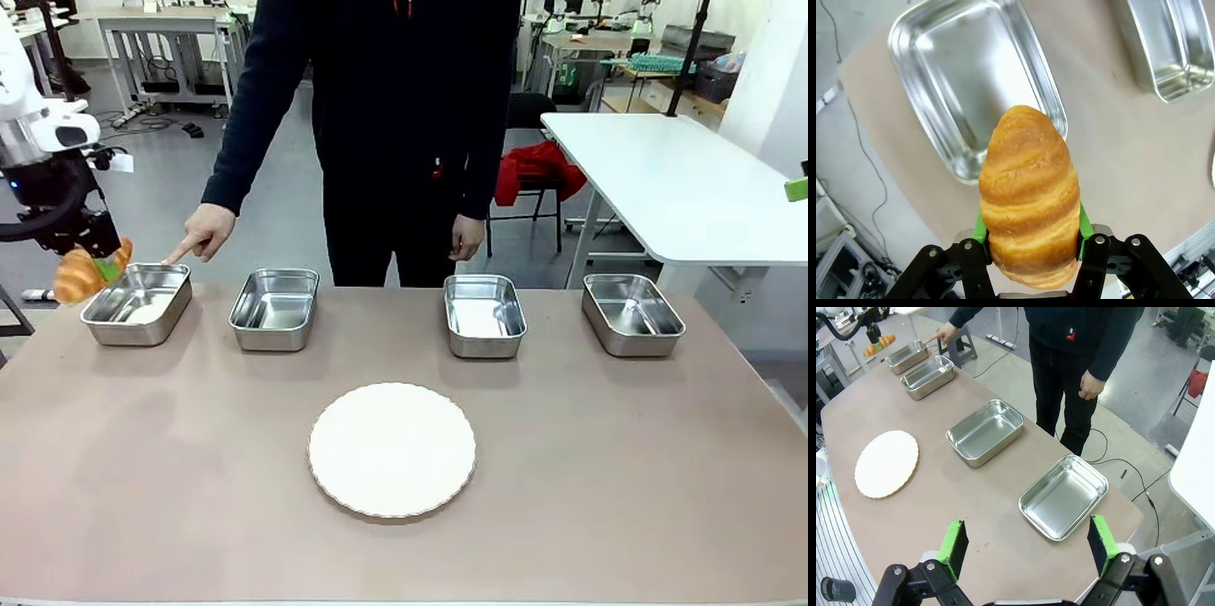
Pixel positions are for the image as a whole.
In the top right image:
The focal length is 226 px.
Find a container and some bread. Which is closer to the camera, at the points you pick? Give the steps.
Container: at (972, 81), depth ≈ 24.3 cm
Bread: at (1029, 196), depth ≈ 10.1 cm
Compare the depths: 10.1 < 24.3
Closer: bread
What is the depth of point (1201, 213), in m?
0.378
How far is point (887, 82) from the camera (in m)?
0.234
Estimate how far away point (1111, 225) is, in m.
0.346
